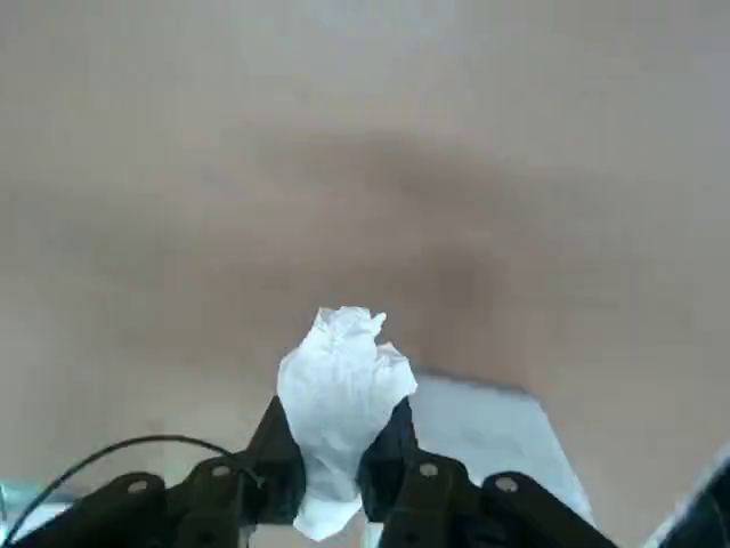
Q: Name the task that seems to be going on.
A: Picking up a crumpled tissue
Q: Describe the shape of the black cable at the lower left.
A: A thin, curved arc
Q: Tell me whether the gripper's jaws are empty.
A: No, the jaws are holding something white and crumpled.
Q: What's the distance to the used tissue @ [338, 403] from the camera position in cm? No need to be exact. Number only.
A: 13
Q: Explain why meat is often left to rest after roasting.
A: Resting lets the juices settle back through the meat, so less runs out when it is cut.
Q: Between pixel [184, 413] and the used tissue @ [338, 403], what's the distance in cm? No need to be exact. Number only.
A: 38
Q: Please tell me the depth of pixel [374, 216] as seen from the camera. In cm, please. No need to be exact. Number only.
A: 34
